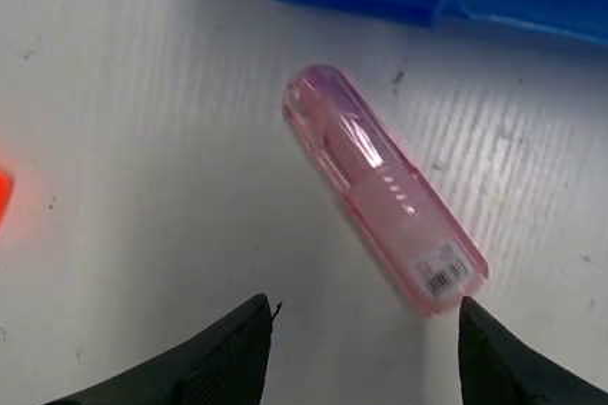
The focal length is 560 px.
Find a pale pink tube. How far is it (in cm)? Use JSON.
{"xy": [415, 235], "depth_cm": 16.8}
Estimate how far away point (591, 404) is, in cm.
8.1
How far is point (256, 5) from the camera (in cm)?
17.1
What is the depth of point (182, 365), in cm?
9.7
